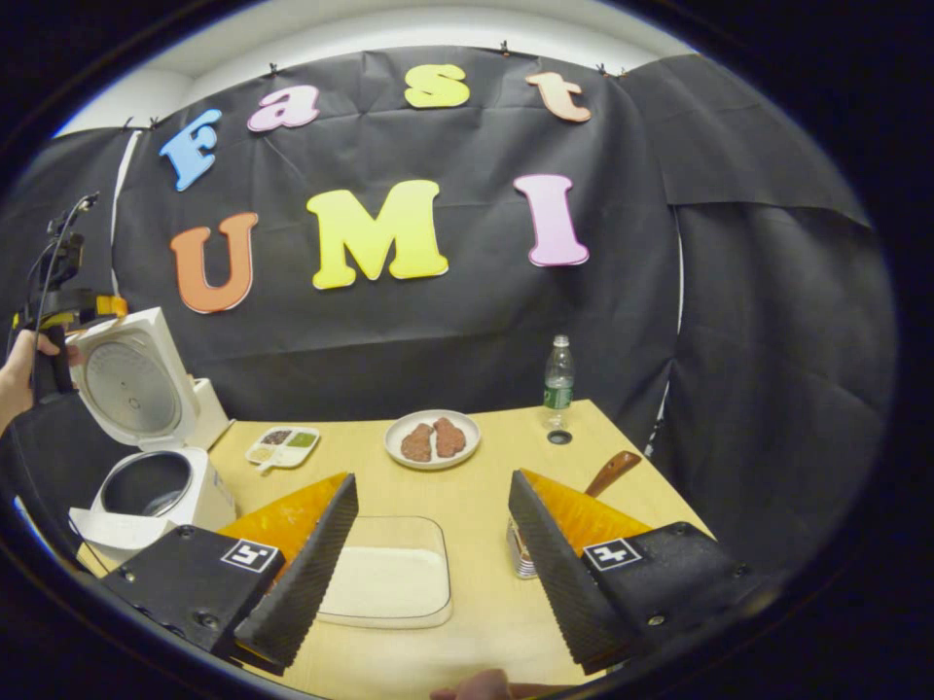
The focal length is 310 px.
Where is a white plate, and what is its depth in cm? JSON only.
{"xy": [425, 416], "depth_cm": 73.6}
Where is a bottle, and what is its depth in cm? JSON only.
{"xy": [559, 367], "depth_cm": 61.3}
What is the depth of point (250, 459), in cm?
58.6
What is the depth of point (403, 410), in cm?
87.3
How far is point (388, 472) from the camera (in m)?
0.565
